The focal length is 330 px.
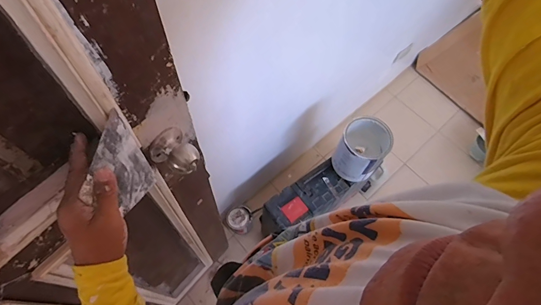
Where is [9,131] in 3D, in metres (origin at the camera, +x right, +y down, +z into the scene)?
(-0.271, -0.021, 0.346)

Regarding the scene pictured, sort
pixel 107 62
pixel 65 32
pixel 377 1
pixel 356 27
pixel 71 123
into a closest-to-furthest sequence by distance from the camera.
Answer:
1. pixel 65 32
2. pixel 107 62
3. pixel 71 123
4. pixel 377 1
5. pixel 356 27

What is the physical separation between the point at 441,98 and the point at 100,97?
221.2cm

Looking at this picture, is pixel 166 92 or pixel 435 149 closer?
pixel 166 92

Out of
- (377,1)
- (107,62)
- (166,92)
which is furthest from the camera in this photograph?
(377,1)

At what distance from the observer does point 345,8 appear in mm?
1802

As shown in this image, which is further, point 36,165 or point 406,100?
point 406,100

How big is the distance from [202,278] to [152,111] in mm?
1238

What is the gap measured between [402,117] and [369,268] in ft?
6.660

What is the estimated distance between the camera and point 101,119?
1.275 ft

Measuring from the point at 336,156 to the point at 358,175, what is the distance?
111 millimetres

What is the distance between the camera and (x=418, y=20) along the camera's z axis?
1680mm

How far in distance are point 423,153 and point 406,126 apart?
20.2 centimetres

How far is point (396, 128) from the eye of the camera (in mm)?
2050

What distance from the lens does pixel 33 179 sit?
1.332 feet

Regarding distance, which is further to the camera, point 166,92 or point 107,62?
point 166,92

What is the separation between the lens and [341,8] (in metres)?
1.808

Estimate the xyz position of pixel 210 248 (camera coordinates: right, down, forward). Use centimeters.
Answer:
(-22.6, 36.4, 125.6)

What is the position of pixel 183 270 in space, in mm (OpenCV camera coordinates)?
(-331, 448, 1262)

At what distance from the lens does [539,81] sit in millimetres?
227

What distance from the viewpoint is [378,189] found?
1.870m

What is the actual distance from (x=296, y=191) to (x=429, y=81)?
146.8cm

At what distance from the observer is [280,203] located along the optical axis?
126.9cm
